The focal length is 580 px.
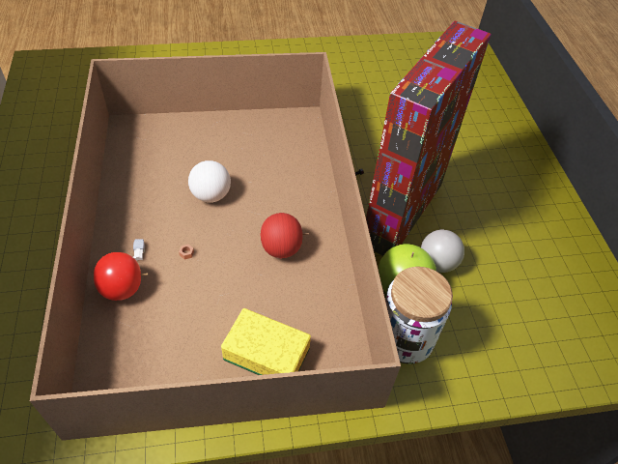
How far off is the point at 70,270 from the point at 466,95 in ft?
1.943

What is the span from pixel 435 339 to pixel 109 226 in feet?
1.706

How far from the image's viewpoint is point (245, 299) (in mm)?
838

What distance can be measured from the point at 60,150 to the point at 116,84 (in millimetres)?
150

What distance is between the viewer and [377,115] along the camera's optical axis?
1110 mm

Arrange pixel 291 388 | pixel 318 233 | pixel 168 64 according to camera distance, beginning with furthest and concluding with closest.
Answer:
pixel 168 64, pixel 318 233, pixel 291 388

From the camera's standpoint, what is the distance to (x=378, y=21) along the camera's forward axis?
247.5 centimetres

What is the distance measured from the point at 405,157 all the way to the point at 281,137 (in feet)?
1.203

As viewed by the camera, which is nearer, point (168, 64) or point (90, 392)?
point (90, 392)

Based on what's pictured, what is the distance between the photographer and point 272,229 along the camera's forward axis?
2.755 ft

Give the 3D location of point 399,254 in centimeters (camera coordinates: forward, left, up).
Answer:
(81.2, -12.6, -3.2)

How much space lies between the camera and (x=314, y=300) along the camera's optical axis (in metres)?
0.842

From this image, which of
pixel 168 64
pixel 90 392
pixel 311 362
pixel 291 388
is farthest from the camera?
pixel 168 64

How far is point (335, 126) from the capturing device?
3.119ft

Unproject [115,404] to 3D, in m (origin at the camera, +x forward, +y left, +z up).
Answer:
(0.643, 0.214, -0.190)

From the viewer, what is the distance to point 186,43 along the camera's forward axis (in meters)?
1.224

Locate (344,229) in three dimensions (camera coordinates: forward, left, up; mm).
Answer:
(927, -56, 4)

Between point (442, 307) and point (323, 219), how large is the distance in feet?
0.968

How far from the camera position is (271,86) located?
1063 mm

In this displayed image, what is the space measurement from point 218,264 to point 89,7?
6.589 ft

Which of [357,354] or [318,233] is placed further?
[318,233]

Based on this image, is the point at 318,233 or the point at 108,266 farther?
the point at 318,233

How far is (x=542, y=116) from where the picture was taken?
3.590 feet
